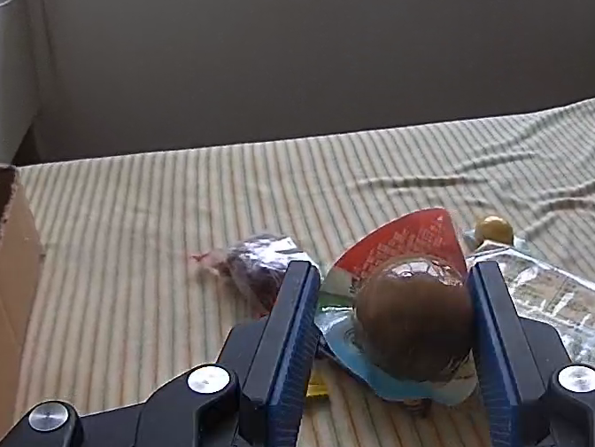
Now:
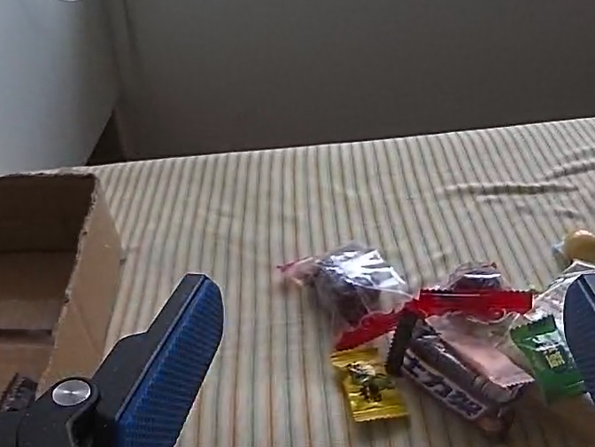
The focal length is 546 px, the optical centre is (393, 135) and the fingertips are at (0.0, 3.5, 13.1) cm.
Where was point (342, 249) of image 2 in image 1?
[256, 237]
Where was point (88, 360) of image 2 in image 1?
[8, 352]
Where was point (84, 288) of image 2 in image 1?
[5, 280]
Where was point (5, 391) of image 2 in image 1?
out of view
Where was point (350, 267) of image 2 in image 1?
[264, 252]
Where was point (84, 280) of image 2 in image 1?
[4, 269]
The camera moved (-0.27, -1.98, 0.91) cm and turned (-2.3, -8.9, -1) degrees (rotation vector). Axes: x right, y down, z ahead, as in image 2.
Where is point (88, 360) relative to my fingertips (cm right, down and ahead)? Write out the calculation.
Match in image 1: (8, 352)
Lens distortion: too large to triangulate
Depth by eye: about 22.9 cm
Right of the camera: about -15.5 cm
Down from the camera: about 11.4 cm
From the fingertips = (right, down, depth) - fingertips = (-15.5, 11.4, 22.9) - (0.0, 3.5, 13.1) = (-15.5, 7.9, 9.8) cm
If I closed now, would that point be between the fingertips? no
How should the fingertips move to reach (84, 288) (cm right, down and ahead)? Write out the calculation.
Match in image 1: (5, 280)
Lens distortion: significant, but it mostly cancels in the depth
With the camera's turn undone = (5, 280) rotated by (2.3, 8.9, 1) degrees = (122, 240)
Parallax in y = 240 - 288 = -48 px
Pixels from centre = 240 - 135 = 105 px
Depth = (focal length * move down - pixels from centre * move ahead) / parallax = (546 * (-1.98) - 105 * 0.91) / (-48) = (-1081.08 - 95.55) / (-48) = -1176.63 / (-48) = 24.5 cm
Right of the camera: about -16.2 cm
Down from the camera: about 8.0 cm
From the fingertips = (right, down, depth) - fingertips = (-16.2, 8.0, 24.5) - (0.0, 3.5, 13.1) = (-16.2, 4.5, 11.4) cm
If I closed now, would that point be between the fingertips? no
